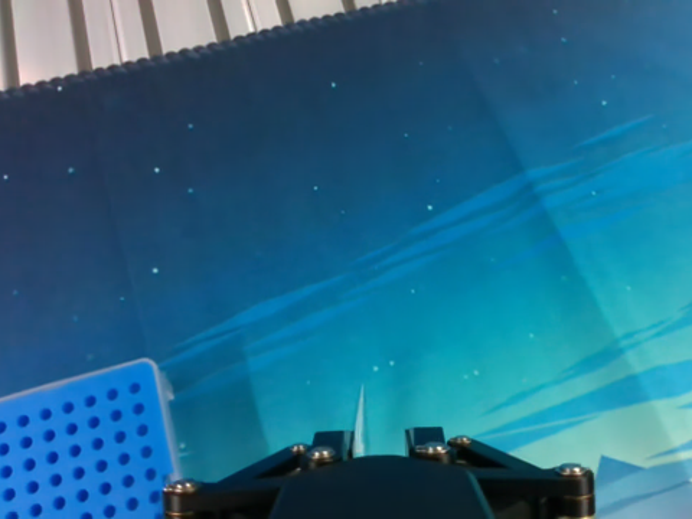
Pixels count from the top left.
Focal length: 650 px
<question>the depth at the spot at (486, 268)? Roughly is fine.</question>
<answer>Around 34 cm</answer>
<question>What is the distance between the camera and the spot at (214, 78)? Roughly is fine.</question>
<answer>Around 38 cm</answer>
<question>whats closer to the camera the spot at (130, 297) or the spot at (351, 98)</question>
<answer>The spot at (130, 297)</answer>
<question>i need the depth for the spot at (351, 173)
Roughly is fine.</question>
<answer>Around 36 cm</answer>
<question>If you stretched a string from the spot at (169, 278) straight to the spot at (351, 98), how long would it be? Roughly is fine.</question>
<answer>Around 15 cm</answer>
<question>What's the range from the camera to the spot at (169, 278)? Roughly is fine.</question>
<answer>Around 33 cm</answer>
